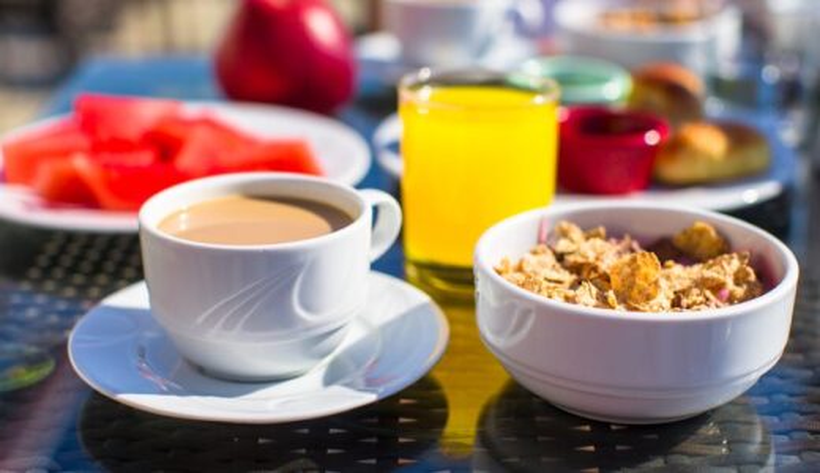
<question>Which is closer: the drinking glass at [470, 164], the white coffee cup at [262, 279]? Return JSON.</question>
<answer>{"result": "white coffee cup"}</answer>
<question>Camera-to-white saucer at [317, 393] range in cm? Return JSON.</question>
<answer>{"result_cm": 68.1}</answer>
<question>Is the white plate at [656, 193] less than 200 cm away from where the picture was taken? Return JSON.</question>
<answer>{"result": true}</answer>
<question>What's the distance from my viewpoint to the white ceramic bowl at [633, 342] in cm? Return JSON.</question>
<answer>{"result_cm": 63.4}</answer>
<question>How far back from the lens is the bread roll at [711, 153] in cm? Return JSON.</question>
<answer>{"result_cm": 90.2}</answer>
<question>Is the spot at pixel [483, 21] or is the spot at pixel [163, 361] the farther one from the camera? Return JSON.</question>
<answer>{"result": "spot at pixel [483, 21]"}</answer>
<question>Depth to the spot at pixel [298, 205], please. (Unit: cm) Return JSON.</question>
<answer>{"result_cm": 73.3}</answer>
